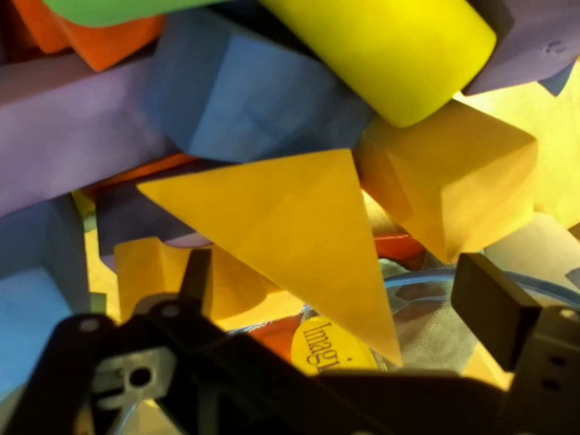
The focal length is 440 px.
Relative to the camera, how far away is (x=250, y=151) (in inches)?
5.60

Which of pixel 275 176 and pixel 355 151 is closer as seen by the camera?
pixel 275 176

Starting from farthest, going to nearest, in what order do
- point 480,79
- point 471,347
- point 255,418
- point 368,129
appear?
1. point 471,347
2. point 368,129
3. point 480,79
4. point 255,418

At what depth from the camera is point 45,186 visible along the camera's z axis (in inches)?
5.96

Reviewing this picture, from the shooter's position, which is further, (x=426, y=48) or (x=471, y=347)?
(x=471, y=347)

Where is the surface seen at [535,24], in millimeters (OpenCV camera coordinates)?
(68, -54, 130)

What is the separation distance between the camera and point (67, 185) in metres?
0.155

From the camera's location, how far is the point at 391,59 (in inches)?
4.93

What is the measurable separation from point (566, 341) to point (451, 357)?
0.320 m

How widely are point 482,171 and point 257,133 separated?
71 millimetres

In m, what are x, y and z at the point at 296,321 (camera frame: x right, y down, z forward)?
(0.005, 0.093, 0.397)

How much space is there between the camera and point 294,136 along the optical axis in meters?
0.149

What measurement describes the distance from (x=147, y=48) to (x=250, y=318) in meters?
0.112

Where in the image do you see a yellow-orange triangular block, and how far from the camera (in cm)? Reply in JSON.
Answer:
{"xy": [301, 236], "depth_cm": 13.9}

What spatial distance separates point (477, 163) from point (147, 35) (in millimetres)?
112

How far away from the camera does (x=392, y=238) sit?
36.7 centimetres

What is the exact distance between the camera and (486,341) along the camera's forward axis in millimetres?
144

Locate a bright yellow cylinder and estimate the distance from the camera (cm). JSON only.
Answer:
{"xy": [391, 60], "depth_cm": 12.5}

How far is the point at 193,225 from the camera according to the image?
13.7 centimetres
